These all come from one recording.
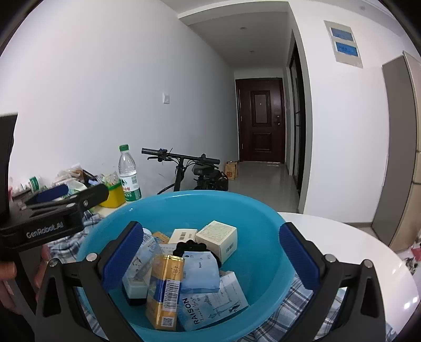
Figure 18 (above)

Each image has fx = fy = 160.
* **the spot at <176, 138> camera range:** 1424 millimetres
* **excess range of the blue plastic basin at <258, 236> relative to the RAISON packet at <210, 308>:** 119 millimetres
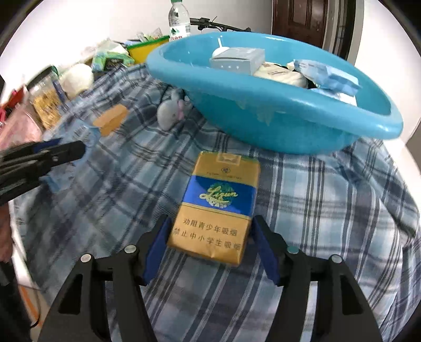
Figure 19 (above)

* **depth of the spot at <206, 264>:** 103 millimetres
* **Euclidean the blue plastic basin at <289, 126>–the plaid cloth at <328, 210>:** 83 millimetres
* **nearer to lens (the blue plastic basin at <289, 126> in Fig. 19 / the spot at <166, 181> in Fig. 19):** The blue plastic basin at <289, 126> in Fig. 19
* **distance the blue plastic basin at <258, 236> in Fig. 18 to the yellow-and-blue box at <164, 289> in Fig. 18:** 184 millimetres
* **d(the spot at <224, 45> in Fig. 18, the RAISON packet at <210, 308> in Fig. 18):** 2990 millimetres
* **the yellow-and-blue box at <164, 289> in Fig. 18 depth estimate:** 116 millimetres
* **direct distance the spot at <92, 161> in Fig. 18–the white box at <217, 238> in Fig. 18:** 789 millimetres
